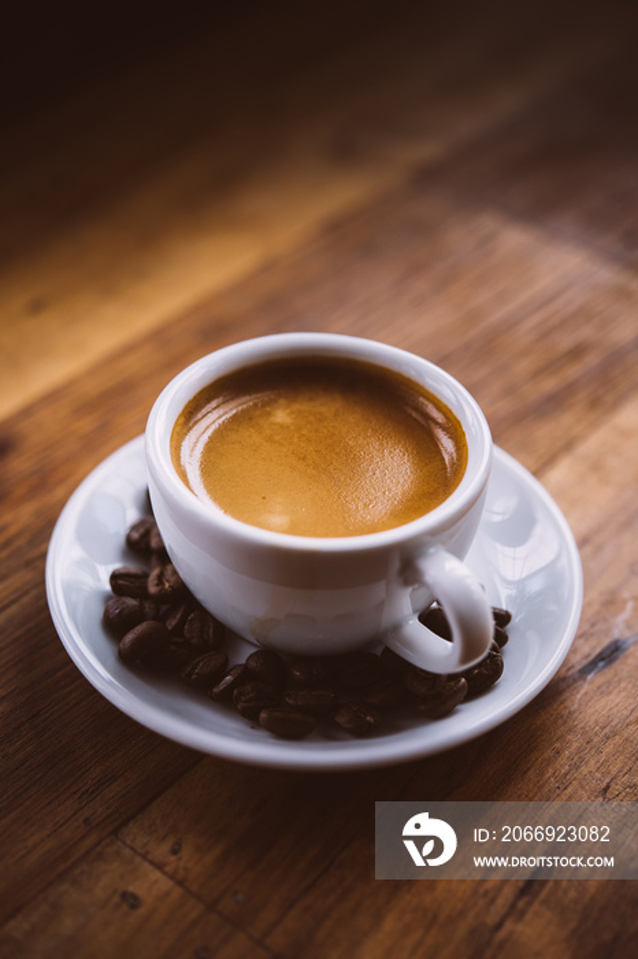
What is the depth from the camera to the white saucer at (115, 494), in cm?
32.0
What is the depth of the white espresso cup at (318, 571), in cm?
30.1
